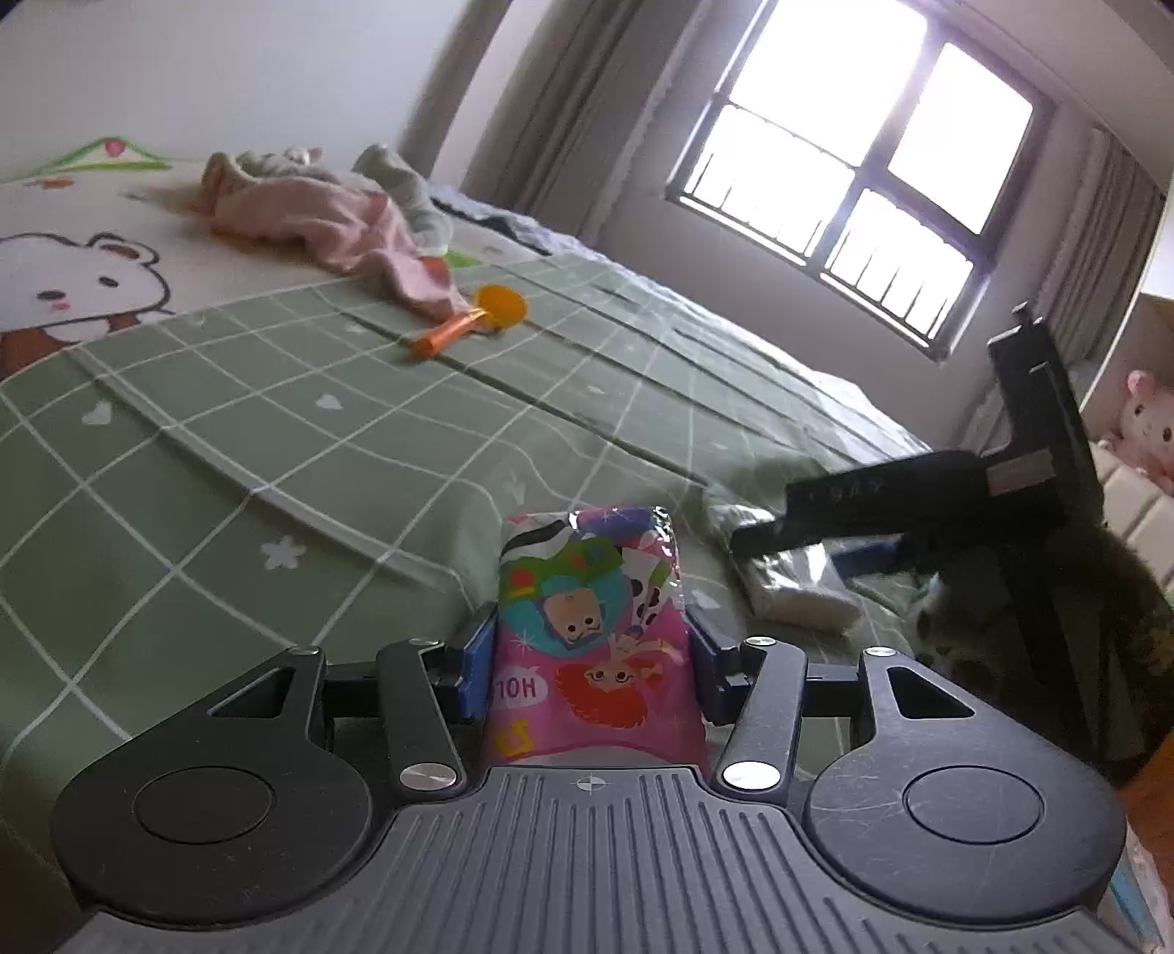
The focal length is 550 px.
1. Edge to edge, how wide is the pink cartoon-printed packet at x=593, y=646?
4.3 centimetres.
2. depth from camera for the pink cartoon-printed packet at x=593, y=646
11.6 centimetres.
